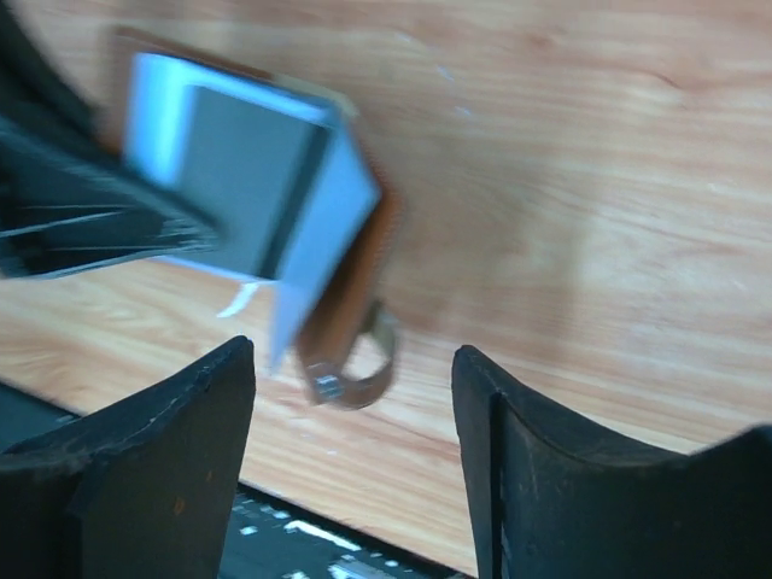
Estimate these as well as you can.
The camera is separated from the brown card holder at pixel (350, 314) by 19.3 centimetres.
